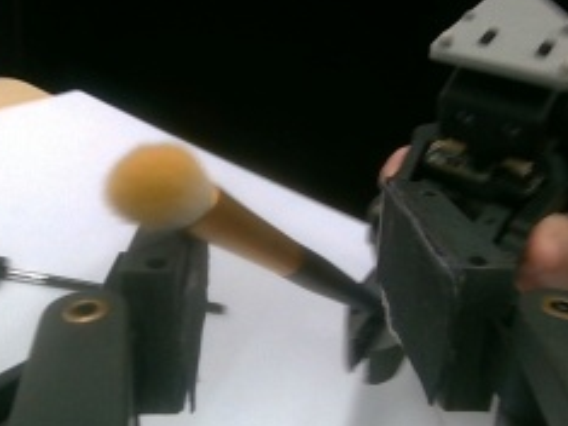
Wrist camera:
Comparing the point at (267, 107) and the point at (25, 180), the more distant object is the point at (267, 107).
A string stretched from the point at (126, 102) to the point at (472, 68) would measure 1170mm.
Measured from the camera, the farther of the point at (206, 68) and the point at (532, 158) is the point at (206, 68).
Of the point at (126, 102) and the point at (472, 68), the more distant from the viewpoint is the point at (126, 102).
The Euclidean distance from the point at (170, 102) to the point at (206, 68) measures 136mm.
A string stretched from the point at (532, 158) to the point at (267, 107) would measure 940mm.
